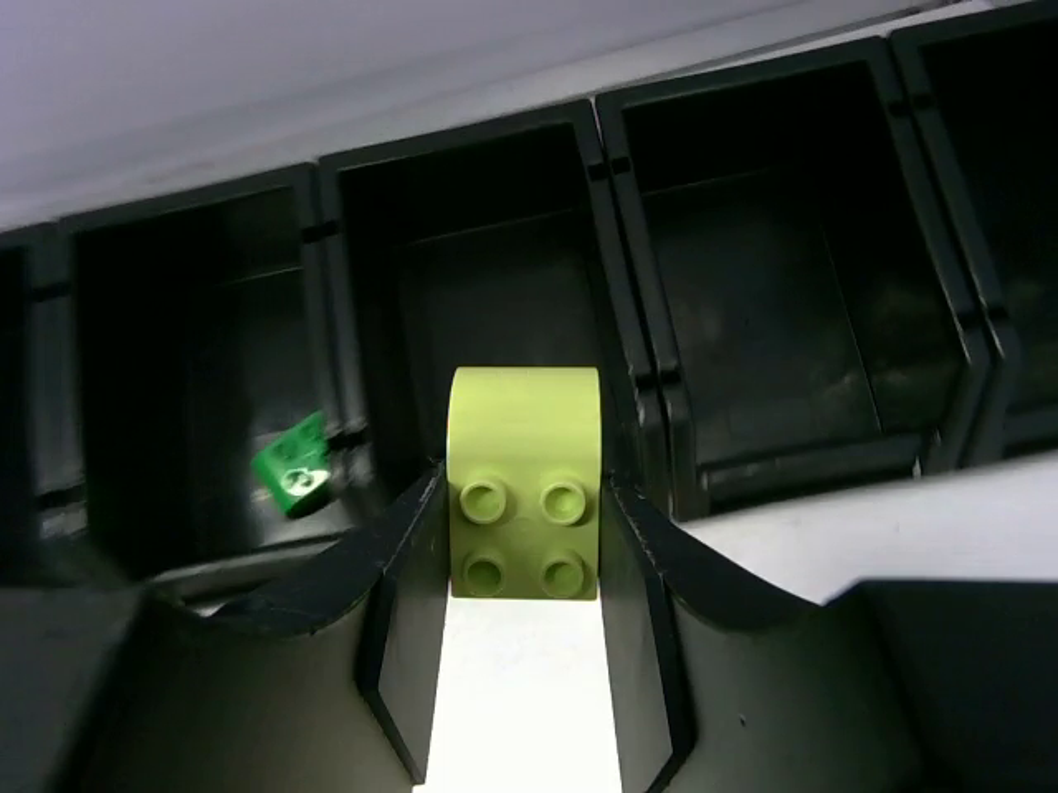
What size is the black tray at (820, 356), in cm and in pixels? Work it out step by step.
Actual span ≈ 17.9 cm
Edge pixels: (760, 62), (841, 486)
Span in the image = sqrt((841 - 760)^2 + (486 - 62)^2) = 432 px
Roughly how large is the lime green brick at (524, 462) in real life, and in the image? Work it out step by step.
Actual span ≈ 4.8 cm
Edge pixels: (524, 369), (524, 597)
Span in the image = 597 - 369 = 228 px
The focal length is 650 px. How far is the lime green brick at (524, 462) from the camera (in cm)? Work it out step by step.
Distance = focal length * actual span / span in the image = 650 * 4.8 / 228 = 13.7 cm
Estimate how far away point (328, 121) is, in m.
0.368
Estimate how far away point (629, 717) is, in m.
0.095
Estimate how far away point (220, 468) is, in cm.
33.2
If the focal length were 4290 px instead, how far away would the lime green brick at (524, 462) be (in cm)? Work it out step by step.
Distance = focal length * actual span / span in the image = 4290 * 4.8 / 228 = 90.3 cm
